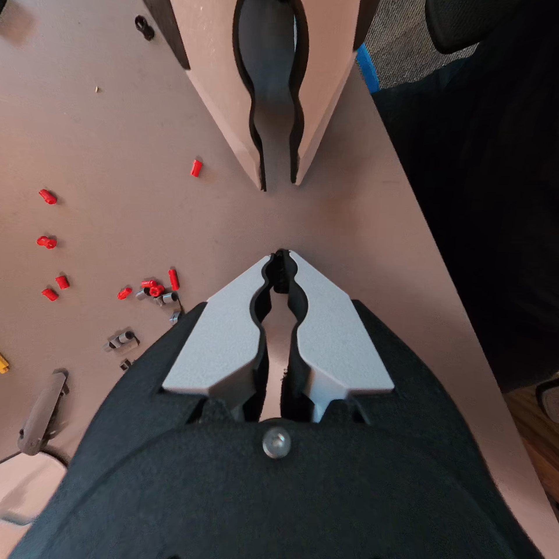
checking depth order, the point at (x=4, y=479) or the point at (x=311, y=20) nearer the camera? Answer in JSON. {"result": "point at (x=311, y=20)"}
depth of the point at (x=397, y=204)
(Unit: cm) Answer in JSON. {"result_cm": 15.7}
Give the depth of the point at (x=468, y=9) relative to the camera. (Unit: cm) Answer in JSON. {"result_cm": 23.8}
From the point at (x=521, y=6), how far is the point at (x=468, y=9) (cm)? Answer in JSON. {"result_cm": 7.6}
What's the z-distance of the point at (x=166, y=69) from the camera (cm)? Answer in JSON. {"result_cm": 14.6}
